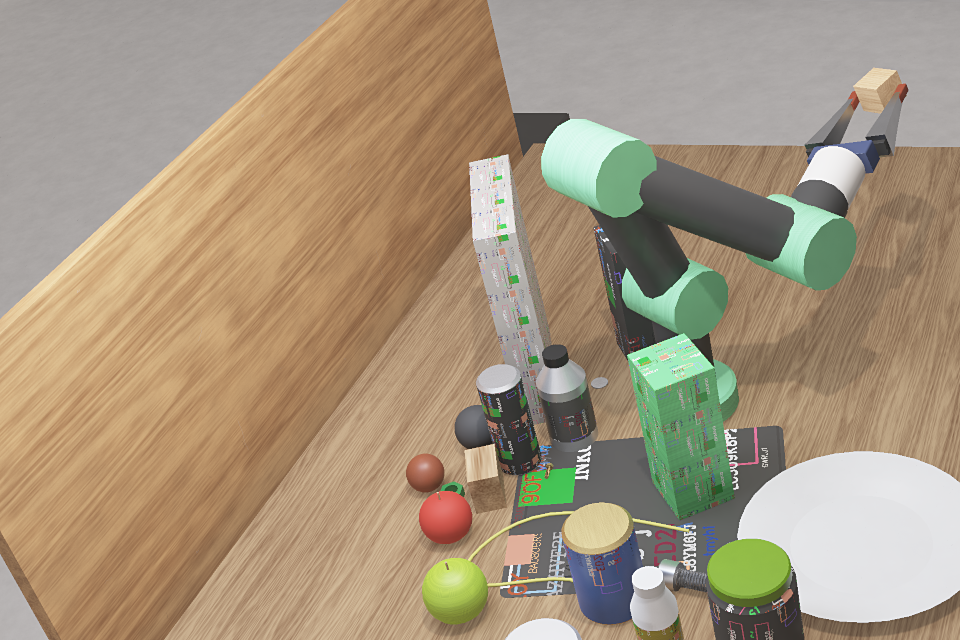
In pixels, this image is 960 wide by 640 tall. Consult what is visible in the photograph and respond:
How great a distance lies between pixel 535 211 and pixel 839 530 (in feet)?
2.81

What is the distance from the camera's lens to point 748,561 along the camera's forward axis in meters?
1.31

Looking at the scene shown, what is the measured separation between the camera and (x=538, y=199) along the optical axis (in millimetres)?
2208

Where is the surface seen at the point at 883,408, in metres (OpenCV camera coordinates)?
(0.470, 0.103, 1.626)

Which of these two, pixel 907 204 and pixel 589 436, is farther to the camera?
pixel 907 204

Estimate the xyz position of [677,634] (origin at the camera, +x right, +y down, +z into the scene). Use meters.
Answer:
(0.190, 0.303, 1.345)

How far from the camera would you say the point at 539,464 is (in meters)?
1.68

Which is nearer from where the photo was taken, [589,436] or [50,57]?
[589,436]

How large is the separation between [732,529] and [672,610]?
0.712 feet

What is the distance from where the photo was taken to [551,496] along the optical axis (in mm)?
1627

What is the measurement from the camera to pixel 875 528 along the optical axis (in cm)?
146.8

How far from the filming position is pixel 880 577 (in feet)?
4.63

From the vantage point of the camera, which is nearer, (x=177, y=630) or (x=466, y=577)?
(x=466, y=577)

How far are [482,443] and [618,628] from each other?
337mm

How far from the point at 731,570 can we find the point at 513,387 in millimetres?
385

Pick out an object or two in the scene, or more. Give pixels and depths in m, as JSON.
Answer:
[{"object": "block", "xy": [877, 89], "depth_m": 1.674}]

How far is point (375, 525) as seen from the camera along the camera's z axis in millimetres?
1654

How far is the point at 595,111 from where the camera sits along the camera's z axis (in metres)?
4.06
